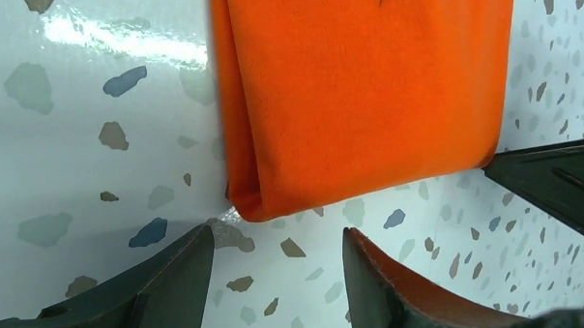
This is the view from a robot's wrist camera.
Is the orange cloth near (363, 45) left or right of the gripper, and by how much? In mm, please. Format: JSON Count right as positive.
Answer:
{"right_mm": 36}
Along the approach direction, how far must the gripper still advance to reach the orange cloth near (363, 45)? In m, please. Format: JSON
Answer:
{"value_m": 0.061}
